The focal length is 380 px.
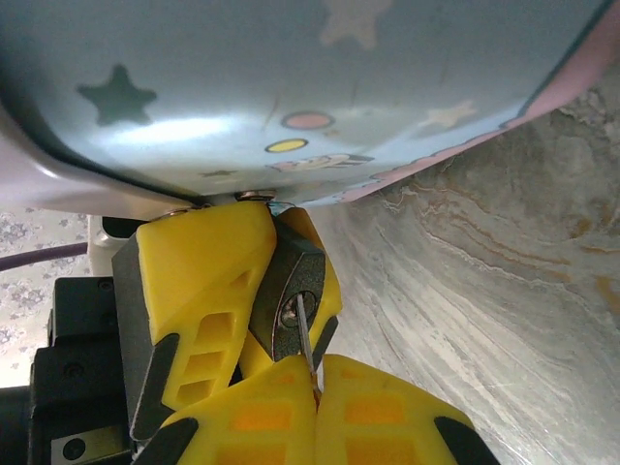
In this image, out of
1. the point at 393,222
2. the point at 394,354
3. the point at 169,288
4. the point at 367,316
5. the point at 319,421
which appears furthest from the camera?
the point at 367,316

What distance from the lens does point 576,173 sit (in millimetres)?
75

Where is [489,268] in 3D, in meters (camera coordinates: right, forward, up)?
(0.050, 0.107, -0.010)

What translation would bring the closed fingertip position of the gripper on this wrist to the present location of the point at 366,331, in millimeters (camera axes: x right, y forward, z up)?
(32, 134, -24)

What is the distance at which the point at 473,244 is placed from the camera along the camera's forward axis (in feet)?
0.369

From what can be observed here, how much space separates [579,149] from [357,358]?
20.9 cm

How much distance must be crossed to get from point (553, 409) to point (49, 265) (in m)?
0.729

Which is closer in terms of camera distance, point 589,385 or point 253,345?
point 589,385

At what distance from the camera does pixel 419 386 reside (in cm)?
16.8

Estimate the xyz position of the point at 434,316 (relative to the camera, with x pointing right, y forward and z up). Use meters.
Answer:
(0.046, 0.143, -0.032)

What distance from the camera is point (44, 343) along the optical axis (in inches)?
25.07

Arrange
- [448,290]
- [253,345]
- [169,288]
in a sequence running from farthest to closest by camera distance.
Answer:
1. [448,290]
2. [253,345]
3. [169,288]

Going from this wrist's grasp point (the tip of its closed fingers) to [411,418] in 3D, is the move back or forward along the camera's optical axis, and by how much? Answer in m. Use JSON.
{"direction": "back", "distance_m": 0.030}

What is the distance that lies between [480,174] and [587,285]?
39mm

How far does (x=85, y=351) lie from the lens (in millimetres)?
132

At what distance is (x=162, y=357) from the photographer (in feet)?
0.278

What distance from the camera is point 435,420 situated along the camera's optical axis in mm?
62

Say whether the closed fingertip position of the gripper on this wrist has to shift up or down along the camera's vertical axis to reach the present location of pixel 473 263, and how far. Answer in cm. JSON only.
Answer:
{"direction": "up", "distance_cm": 2.6}

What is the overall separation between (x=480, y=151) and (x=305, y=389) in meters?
0.075

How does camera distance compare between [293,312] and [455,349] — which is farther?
[455,349]

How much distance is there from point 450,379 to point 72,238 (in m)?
0.666

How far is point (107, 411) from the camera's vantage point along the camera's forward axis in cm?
12.0

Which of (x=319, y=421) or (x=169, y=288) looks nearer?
(x=319, y=421)

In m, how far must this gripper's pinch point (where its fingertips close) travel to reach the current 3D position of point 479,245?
0.059

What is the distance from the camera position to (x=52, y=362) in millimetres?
125

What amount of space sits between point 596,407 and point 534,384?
0.057 ft

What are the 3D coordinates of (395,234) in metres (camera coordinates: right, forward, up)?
(0.036, 0.163, -0.001)
